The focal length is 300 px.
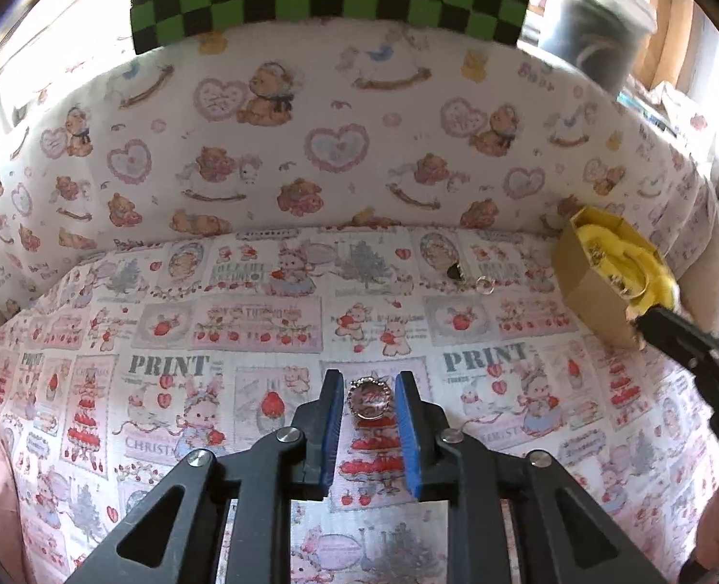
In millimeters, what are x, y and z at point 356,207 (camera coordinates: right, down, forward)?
(-2, -57, 193)

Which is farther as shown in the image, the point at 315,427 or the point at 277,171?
the point at 277,171

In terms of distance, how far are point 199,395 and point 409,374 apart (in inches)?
3.94

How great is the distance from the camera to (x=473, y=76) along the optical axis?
0.388ft

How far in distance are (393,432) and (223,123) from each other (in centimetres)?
17.9

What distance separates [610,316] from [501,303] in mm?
85

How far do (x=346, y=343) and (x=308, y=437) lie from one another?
7.6cm

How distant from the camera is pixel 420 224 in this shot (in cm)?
21.2

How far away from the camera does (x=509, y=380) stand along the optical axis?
0.466 feet

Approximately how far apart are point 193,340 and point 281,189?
0.340ft

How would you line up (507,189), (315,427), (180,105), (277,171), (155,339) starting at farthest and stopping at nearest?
(507,189), (277,171), (155,339), (180,105), (315,427)

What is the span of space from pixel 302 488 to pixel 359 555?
2.62 inches

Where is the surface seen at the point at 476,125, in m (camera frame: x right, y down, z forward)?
(0.068, -0.098, 0.145)

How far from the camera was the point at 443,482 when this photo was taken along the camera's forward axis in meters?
0.061

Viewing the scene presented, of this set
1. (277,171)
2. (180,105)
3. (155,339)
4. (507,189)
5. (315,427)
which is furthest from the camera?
(507,189)

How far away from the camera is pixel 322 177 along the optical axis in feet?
0.559

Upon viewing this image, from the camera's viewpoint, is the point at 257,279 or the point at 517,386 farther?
the point at 257,279

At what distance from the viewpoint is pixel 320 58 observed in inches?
4.31

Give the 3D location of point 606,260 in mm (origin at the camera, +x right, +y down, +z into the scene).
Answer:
(211, -30, 188)

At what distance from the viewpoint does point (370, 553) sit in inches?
3.48

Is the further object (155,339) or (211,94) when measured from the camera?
(155,339)

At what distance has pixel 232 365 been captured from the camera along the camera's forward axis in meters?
0.135

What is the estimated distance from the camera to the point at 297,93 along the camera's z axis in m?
0.124
